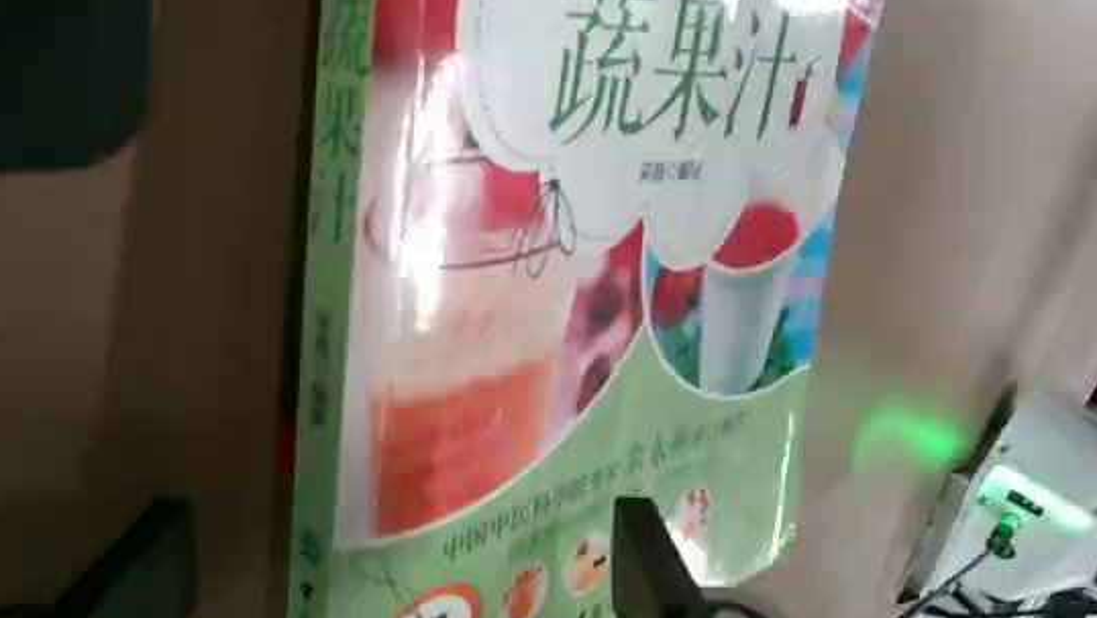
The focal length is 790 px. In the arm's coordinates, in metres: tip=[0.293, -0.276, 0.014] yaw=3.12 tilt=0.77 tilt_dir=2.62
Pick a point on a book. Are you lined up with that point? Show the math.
Book: at (590, 162)
Spot straight below the gripper: (408, 512)
Offset right in the image ≈ 0.047 m
Offset up in the image ≈ 0.062 m
Image right, in the arm's axes = (cos(yaw), sin(yaw)) = (cos(3.12), sin(3.12)) = (-1.000, 0.022)
Image up, in the arm's axes = (-sin(yaw), cos(yaw)) = (-0.022, -1.000)
Move = offset right × image right + offset up × image up = 0.047 × (-1.000, 0.022) + 0.062 × (-0.022, -1.000) = (-0.048, -0.061) m
New position = tip + move = (0.293, -0.276) + (-0.048, -0.061) = (0.245, -0.337) m
Distance to move = √((-0.048)² + (-0.061)²) = 0.078 m
Lined up (within 0.02 m)? 0.078 ≥ 0.02, so no
